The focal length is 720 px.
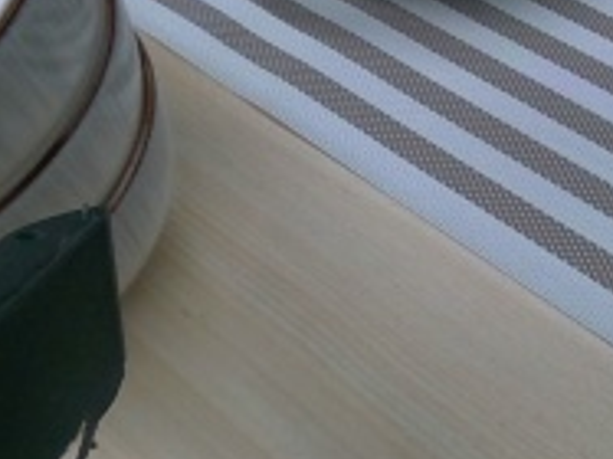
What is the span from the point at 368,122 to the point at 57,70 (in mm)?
131

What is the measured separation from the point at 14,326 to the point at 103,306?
0.02 meters

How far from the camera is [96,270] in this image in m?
0.08

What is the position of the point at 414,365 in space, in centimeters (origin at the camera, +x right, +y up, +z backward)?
(3.2, -3.9, -20.8)

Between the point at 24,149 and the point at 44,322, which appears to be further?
the point at 24,149

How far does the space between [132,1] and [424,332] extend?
0.594 ft

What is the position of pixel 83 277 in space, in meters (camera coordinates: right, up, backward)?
(-0.024, -0.005, -0.081)

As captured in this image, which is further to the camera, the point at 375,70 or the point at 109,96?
the point at 375,70

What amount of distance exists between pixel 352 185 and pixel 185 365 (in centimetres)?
7.8

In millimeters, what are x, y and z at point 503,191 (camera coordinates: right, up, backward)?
(65, 13, -230)

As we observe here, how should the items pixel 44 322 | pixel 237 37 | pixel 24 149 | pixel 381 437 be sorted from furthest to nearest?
pixel 237 37 > pixel 381 437 > pixel 24 149 > pixel 44 322

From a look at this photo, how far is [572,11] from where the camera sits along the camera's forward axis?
26.4cm

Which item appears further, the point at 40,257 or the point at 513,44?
the point at 513,44

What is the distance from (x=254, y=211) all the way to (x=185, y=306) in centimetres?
3.8

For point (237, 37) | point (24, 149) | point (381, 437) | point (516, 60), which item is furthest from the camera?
point (237, 37)

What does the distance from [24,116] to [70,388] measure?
7.4 centimetres

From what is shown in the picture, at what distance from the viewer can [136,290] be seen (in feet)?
0.76

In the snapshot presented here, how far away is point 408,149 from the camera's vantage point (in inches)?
9.54

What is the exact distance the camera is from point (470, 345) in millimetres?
208

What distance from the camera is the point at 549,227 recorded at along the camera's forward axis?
8.75 inches

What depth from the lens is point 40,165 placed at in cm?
14.6

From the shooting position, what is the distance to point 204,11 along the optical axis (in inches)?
11.22

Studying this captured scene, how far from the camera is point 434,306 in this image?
21.5 centimetres
